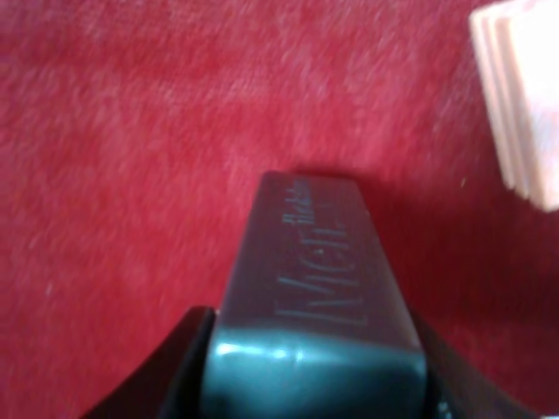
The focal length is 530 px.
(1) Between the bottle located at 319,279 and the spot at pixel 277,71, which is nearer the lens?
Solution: bottle located at 319,279
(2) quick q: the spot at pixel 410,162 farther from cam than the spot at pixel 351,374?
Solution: Yes
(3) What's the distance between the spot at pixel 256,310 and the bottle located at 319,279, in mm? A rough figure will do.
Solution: 18
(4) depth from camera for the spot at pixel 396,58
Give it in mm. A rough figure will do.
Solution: 185
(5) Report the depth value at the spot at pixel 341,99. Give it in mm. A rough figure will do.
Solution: 190
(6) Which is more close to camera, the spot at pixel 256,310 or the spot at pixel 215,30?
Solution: spot at pixel 256,310
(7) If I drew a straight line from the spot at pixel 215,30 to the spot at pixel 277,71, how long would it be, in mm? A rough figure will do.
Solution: 25
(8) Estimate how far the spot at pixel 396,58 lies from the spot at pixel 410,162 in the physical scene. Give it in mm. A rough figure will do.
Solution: 39
